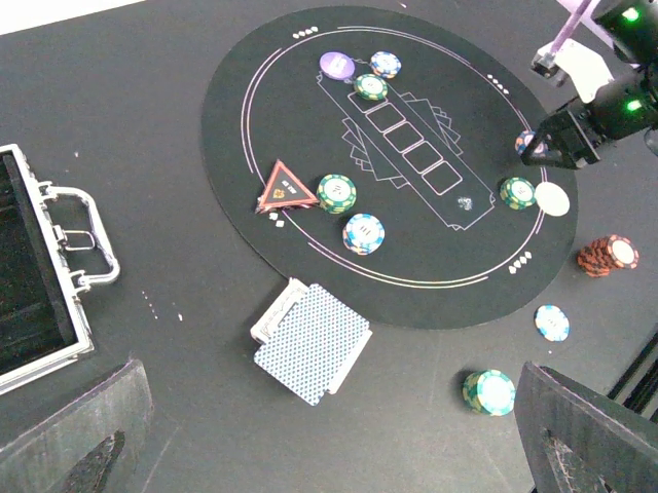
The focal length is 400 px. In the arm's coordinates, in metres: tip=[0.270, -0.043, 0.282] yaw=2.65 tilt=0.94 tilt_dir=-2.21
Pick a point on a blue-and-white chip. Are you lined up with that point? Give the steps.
Blue-and-white chip: at (362, 232)
Spot straight below the gripper: (268, 435)
Error right in the picture ≈ 0.079 m
Error up in the picture ≈ 0.191 m
Picture right, in the arm's axes = (cos(yaw), sin(yaw)) = (cos(2.65), sin(2.65)) = (-0.882, 0.472)
Picture up, in the arm's axes = (-sin(yaw), cos(yaw)) = (-0.472, -0.882)
Move = error right × picture right + error up × picture up = 0.079 × (-0.882, 0.472) + 0.191 × (-0.472, -0.882) = (-0.160, -0.131) m
New position = tip + move = (0.270, -0.043) + (-0.160, -0.131) = (0.110, -0.174) m
Distance to move = √((-0.160)² + (-0.131)²) = 0.207 m
Lined up (within 0.02 m)? 0.207 ≥ 0.02, so no
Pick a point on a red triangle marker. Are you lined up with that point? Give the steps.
Red triangle marker: at (285, 187)
Spot straight below the gripper: (268, 435)
Error right in the picture ≈ -0.003 m
Error up in the picture ≈ 0.239 m
Picture right, in the arm's axes = (cos(yaw), sin(yaw)) = (cos(2.65), sin(2.65)) = (-0.882, 0.472)
Picture up, in the arm's axes = (-sin(yaw), cos(yaw)) = (-0.472, -0.882)
Move = error right × picture right + error up × picture up = -0.003 × (-0.882, 0.472) + 0.239 × (-0.472, -0.882) = (-0.110, -0.212) m
New position = tip + move = (0.270, -0.043) + (-0.110, -0.212) = (0.160, -0.255) m
Distance to move = √((-0.110)² + (-0.212)²) = 0.239 m
Lined up (within 0.02 m)? 0.239 ≥ 0.02, so no
